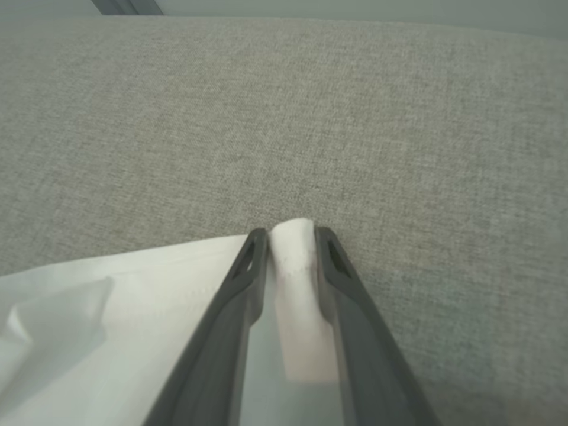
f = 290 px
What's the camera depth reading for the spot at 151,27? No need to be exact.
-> 6 in
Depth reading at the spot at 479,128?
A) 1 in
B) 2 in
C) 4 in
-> C)
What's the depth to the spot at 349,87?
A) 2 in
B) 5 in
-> B)
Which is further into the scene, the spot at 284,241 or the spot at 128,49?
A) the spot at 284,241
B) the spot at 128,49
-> B)
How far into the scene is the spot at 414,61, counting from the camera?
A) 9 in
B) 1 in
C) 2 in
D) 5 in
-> D)
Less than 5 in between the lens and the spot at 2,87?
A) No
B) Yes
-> A)
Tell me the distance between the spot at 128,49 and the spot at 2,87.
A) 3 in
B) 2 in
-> A)
